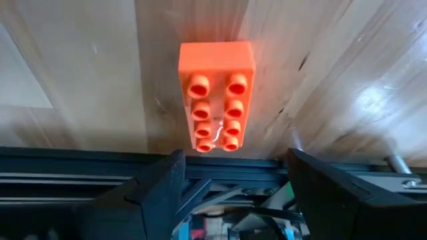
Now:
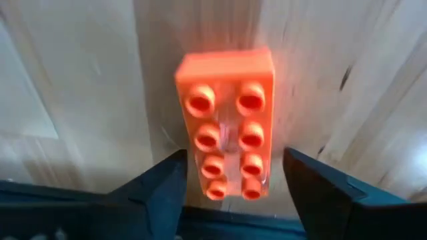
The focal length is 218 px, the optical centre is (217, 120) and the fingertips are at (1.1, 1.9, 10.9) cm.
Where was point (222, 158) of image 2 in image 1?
[210, 123]
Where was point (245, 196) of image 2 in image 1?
[225, 148]
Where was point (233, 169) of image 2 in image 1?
[217, 130]
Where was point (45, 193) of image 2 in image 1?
[39, 154]
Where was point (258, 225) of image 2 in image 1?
[231, 165]
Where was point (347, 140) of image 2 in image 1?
[300, 103]
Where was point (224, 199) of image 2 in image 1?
[209, 151]
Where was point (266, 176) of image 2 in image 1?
[242, 135]
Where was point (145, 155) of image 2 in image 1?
[137, 117]
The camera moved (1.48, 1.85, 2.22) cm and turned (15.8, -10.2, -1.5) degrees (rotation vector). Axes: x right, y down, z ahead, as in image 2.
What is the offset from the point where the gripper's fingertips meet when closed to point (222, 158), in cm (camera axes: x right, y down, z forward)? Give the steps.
Match in image 1: (210, 123)
Lens distortion: small
With the camera's turn undone = (210, 123) rotated by (-15.8, 10.2, 1.5) degrees = (249, 186)
Disparity in y = 186 - 158 = 28 px
Pixels from centre = 186 - 120 = 66 px
Depth = (focal length × move down - pixels from centre × move ahead) / disparity = (218 × 1.85 - 66 × 2.22) / 28 = (403.3 - 146.52) / 28 = 256.78 / 28 = 9.2 cm
Right of the camera = (x - centre x) × depth / focal length = (222 - 217) × 9.2 / 218 = 0.2 cm
Down from the camera = (y - centre y) × depth / focal length = (158 - 120) × 9.2 / 218 = 1.6 cm
Offset = (right, down, depth) - fingertips = (0.2, 1.6, 9.2) - (1.1, 1.9, 10.9) = (-0.9, -0.3, -1.7) cm
Would the fingertips close on that exact spot? yes
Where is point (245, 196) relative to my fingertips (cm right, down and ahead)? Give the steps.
Match in image 1: (225, 148)
Lens distortion: small
With the camera's turn undone = (225, 148) rotated by (-15.8, 10.2, 1.5) degrees = (265, 216)
Disparity in x = 265 - 245 = 20 px
Pixels from centre = 265 - 217 = 48 px
Depth = (focal length × move right - pixels from centre × move ahead) / disparity = (218 × 1.48 - 48 × 2.22) / 20 = (322.64 - 106.56) / 20 = 216.08 / 20 = 10.8 cm
Right of the camera = (x - centre x) × depth / focal length = (245 - 217) × 10.8 / 218 = 1.4 cm
Down from the camera = (y - centre y) × depth / focal length = (196 - 120) × 10.8 / 218 = 3.8 cm
Offset = (right, down, depth) - fingertips = (1.4, 3.8, 10.8) - (1.1, 1.9, 10.9) = (0.3, 1.9, -0.1) cm
Would the fingertips close on that exact spot? maybe
